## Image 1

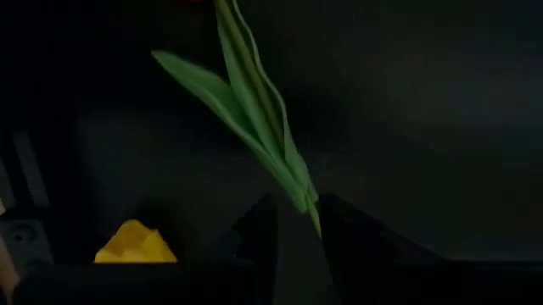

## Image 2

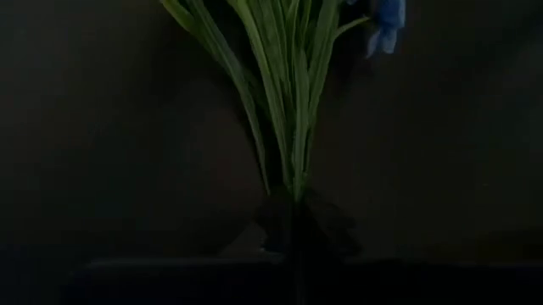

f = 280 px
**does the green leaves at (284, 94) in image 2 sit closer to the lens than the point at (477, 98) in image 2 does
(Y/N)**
Y

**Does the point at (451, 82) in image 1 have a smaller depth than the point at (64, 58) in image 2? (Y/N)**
N

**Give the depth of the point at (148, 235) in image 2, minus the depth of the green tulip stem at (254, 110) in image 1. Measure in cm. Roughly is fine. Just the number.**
-3

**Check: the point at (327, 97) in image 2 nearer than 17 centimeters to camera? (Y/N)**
Y

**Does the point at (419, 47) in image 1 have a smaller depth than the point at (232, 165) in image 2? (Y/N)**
N

